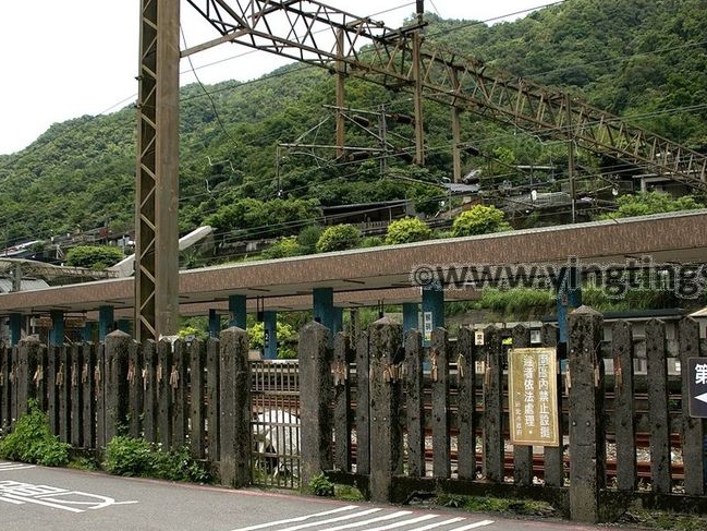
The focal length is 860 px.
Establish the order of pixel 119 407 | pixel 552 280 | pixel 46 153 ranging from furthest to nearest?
pixel 46 153 → pixel 552 280 → pixel 119 407

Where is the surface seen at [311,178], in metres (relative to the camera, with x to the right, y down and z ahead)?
(-2.52, -5.15, 50.88)

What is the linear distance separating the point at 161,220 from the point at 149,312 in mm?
1542

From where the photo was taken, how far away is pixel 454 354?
9.34 metres

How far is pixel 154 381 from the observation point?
481 inches

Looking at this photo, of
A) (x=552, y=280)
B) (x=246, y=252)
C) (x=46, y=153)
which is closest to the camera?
(x=552, y=280)

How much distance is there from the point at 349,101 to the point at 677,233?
16894mm

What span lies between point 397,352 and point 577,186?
4116cm

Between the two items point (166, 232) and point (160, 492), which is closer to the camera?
point (160, 492)

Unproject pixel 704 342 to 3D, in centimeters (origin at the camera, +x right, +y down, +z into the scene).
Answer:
(318, 70, 798)

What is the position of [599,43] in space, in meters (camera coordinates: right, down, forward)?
(16.75, -15.15, 59.62)

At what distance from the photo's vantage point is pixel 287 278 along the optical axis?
85.9ft

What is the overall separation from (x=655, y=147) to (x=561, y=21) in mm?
36053

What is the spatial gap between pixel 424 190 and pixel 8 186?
42.6 m

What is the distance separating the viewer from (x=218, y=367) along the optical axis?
11391 mm

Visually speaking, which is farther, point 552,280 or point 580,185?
point 580,185

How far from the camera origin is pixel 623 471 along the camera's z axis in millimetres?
8139

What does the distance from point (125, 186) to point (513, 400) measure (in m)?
53.2

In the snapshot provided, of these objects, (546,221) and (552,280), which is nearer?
(552,280)

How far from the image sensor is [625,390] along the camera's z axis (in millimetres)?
8180

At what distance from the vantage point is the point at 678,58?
53.1 m

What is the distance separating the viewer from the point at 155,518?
29.0 ft

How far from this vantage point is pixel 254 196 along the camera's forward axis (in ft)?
171
